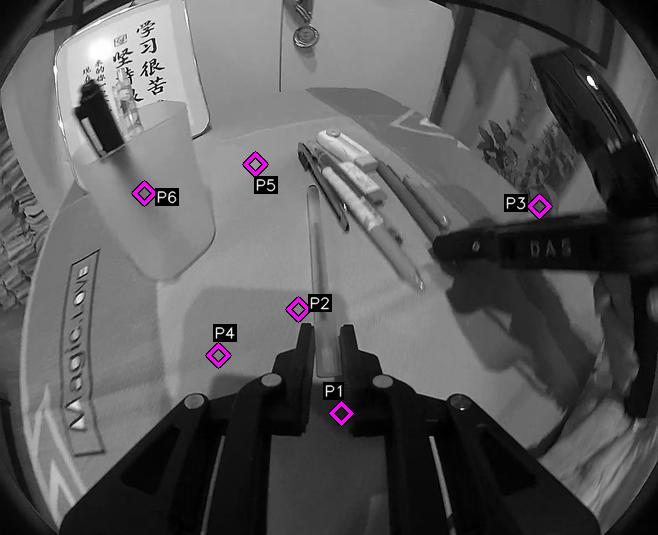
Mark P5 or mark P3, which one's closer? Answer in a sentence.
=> That would be mark P5.
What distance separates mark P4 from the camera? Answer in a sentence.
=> That's 11.8 cm.
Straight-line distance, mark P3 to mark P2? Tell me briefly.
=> Just about 62.5 cm.
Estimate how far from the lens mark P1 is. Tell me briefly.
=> Approximately 10.7 cm.
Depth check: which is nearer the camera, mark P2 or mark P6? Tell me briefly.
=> Should be mark P6.
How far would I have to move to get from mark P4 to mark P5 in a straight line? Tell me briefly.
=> Roughly 17.9 cm.
